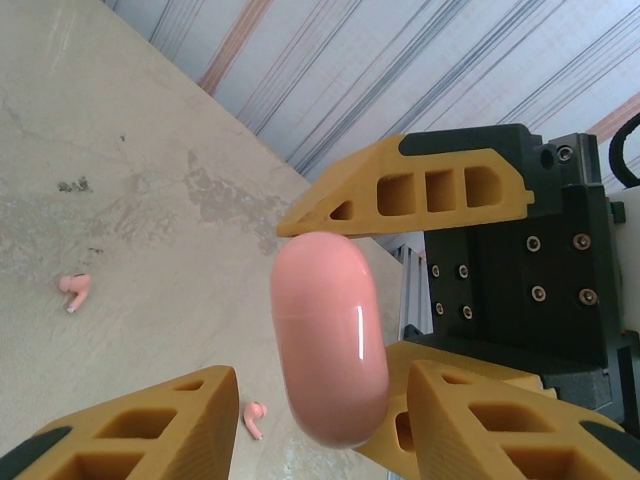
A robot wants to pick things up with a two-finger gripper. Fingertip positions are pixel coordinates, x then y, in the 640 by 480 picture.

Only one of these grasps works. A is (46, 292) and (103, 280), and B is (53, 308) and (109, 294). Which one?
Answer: A

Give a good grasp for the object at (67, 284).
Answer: [[50, 299], [102, 277]]

